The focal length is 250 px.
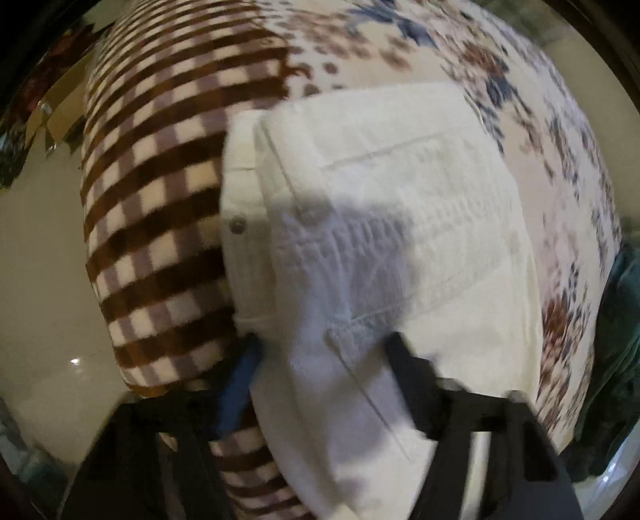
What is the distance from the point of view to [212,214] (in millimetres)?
102

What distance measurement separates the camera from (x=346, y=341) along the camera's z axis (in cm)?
9.9

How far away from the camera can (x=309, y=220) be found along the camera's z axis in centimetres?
8.9

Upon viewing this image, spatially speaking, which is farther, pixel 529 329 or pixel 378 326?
pixel 529 329

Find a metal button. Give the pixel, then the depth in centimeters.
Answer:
(238, 226), 9.7 centimeters

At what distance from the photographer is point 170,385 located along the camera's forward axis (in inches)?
3.81

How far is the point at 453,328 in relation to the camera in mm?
116

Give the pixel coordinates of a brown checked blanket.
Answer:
(160, 192)

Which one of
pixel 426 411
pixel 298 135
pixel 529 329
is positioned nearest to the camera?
pixel 426 411

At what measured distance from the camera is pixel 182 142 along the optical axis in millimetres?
96

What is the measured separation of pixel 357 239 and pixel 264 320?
5.2 centimetres

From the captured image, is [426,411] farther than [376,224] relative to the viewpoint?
No

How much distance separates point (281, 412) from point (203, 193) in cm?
11.1

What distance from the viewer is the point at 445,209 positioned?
10.8 centimetres

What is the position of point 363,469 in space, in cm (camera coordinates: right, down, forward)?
(2.3, 11.1, 10.3)

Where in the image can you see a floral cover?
(552, 132)

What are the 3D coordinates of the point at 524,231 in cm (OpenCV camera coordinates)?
(15.0, -3.0, 13.3)

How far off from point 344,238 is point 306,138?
45 mm

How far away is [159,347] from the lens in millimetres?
95

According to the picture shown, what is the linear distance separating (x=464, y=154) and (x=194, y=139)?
0.488ft
